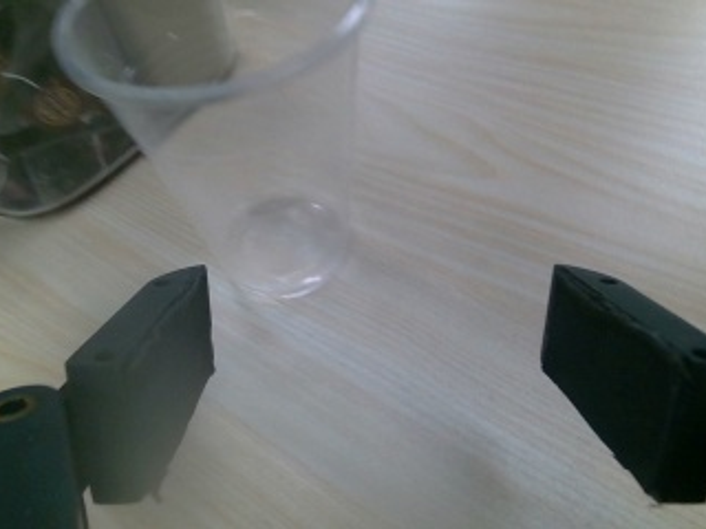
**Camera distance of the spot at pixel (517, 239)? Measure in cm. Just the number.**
17.7

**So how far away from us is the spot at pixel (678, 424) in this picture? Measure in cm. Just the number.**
6.5

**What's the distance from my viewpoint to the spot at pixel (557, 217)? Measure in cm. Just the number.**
18.2

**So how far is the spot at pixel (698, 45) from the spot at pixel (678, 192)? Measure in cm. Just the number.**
9.9

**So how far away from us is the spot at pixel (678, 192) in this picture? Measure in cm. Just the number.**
18.5

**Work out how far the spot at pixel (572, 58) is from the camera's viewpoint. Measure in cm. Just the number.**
23.2

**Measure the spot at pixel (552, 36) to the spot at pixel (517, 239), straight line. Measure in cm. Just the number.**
13.0

